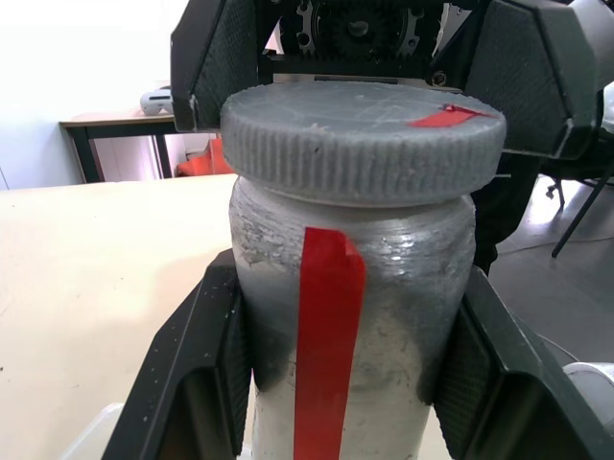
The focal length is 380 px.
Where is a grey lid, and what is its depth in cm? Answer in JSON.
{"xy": [338, 143], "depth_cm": 5.2}
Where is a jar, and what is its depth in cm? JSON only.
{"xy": [395, 174], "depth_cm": 5.3}
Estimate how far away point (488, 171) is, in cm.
6.0
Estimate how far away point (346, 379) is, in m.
0.067
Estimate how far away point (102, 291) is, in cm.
39.5
